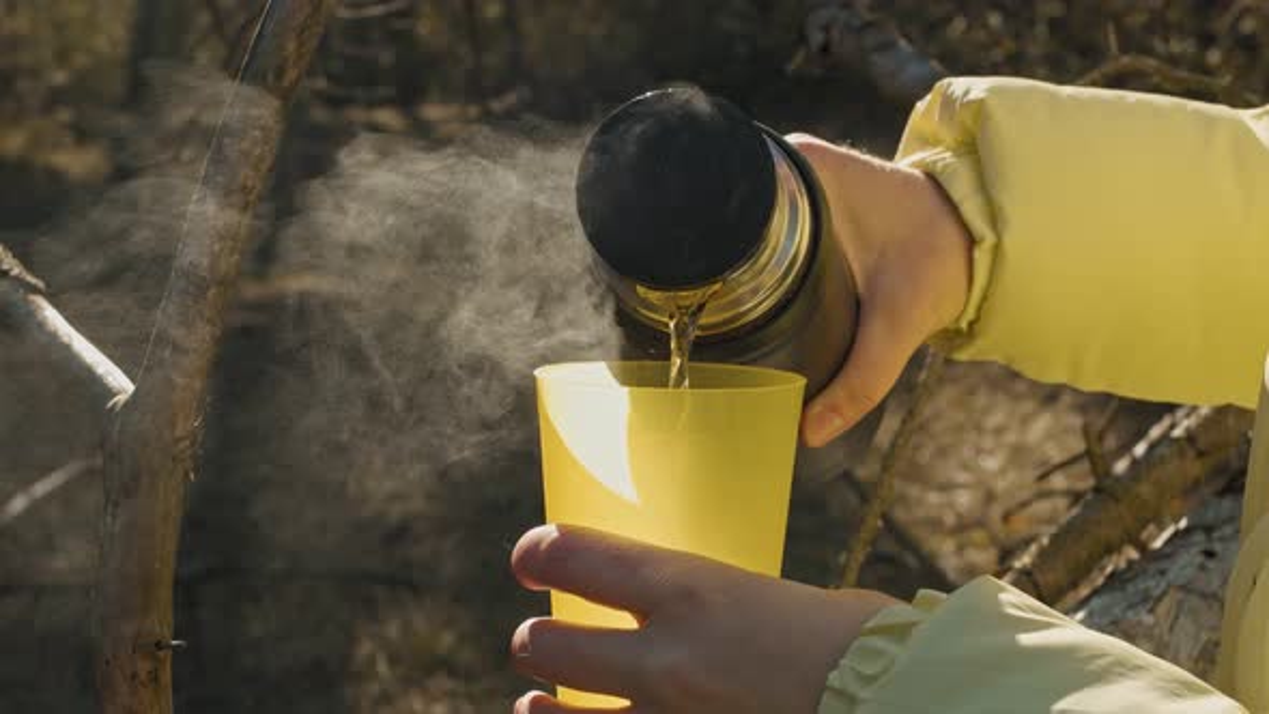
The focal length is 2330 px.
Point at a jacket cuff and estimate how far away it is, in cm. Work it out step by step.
Position in the image: (975, 220)
Edge pixels: (951, 149), (971, 330)
Apparent size = sqrt((971 - 951)^2 + (330 - 149)^2) = 182 px
Real size: about 6.9 cm
Depth = focal length * real size / apparent size = 2330 * 6.9 / 182 = 88.3 cm
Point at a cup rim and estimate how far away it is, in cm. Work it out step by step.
Position in the image: (713, 366)
Edge pixels: (534, 370), (805, 379)
Apparent size = sqrt((805 - 534)^2 + (379 - 370)^2) = 271 px
Real size: about 8.0 cm
Depth = focal length * real size / apparent size = 2330 * 8.0 / 271 = 68.8 cm
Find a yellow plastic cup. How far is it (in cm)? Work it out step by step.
Position in the image: (667, 465)
Edge pixels: (543, 482), (796, 444)
Apparent size = sqrt((796 - 543)^2 + (482 - 444)^2) = 256 px
Real size: about 7.3 cm
Depth = focal length * real size / apparent size = 2330 * 7.3 / 256 = 66.4 cm
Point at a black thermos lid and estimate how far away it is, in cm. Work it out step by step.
Position in the image: (676, 188)
Edge pixels: (607, 263), (743, 112)
Apparent size = sqrt((743 - 607)^2 + (263 - 112)^2) = 203 px
Real size: about 5.9 cm
Depth = focal length * real size / apparent size = 2330 * 5.9 / 203 = 67.7 cm
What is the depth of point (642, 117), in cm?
69.0
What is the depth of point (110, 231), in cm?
81.6
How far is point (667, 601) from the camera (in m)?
0.613
